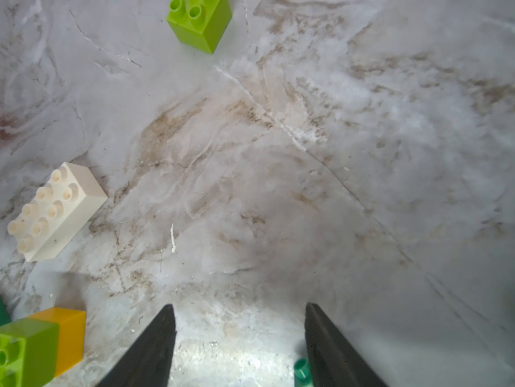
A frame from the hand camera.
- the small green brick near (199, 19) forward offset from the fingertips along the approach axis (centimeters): 10.7
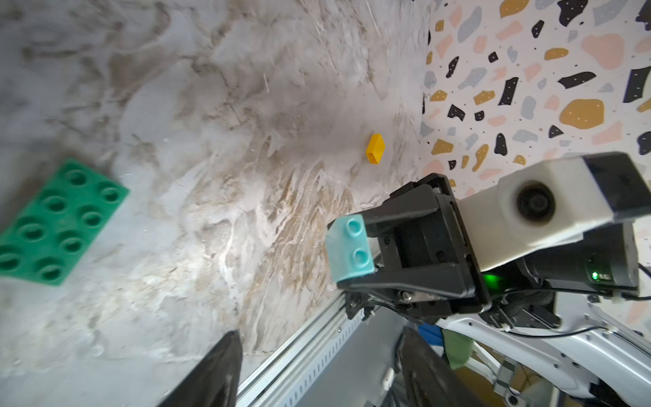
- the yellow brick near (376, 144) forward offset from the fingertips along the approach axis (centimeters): 34.1
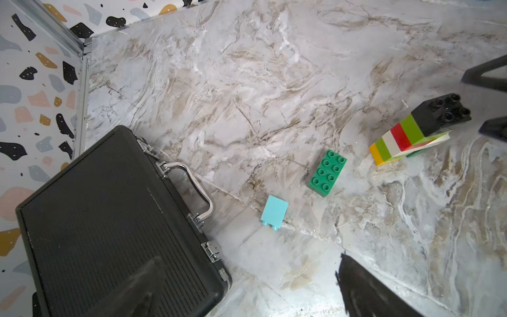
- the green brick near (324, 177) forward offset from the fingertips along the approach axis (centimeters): 17.3
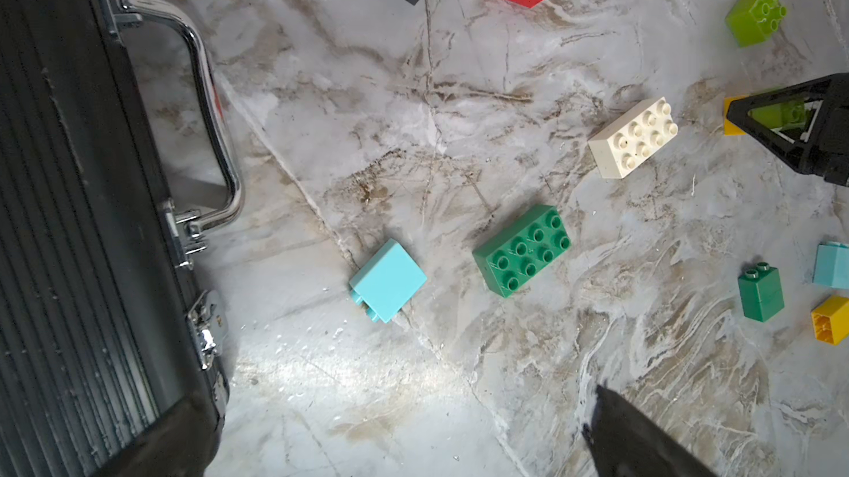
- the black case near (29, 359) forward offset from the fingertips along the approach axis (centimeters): 4.2
